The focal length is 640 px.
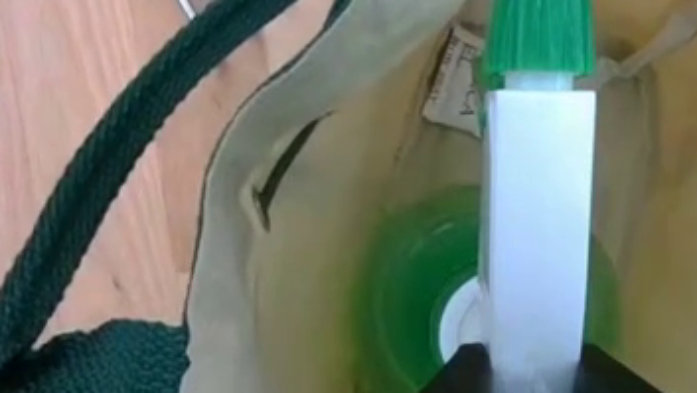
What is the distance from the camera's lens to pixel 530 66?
3.37 inches

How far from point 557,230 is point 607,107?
160 millimetres

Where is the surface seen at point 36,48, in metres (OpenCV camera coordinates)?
(-0.114, -0.054, 0.269)

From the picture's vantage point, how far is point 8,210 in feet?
0.867

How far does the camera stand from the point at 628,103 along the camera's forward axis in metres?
0.225

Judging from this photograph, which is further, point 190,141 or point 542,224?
point 190,141

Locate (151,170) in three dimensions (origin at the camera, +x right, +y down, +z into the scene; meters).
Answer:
(-0.073, -0.009, 0.262)

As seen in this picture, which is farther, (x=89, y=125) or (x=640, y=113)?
(x=89, y=125)

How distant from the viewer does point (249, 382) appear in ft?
0.390

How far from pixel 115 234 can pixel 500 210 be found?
203 millimetres

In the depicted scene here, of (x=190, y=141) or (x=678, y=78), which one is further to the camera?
(x=190, y=141)

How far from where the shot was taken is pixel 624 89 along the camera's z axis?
0.225m

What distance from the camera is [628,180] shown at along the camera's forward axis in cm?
22.2

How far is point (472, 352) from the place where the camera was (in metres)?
0.097

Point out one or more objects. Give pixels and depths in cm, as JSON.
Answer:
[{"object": "green-and-white spray bottle", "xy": [534, 198], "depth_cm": 8.8}, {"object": "green nozzle", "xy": [534, 0], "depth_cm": 8.5}]

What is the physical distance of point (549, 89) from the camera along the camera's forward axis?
3.40 inches

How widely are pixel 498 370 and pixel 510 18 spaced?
0.164 feet

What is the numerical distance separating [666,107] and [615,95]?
22 mm
